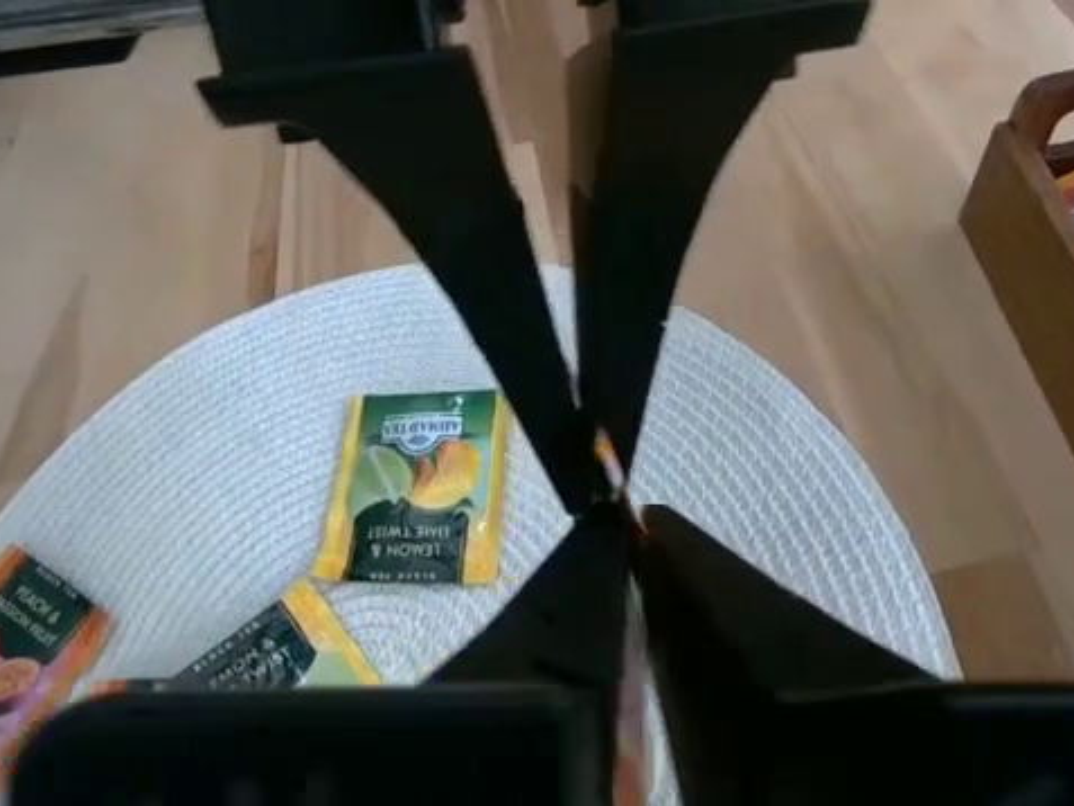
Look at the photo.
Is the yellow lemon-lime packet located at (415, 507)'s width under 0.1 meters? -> Yes
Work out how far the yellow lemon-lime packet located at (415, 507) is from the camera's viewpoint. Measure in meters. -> Maybe 0.263 meters.
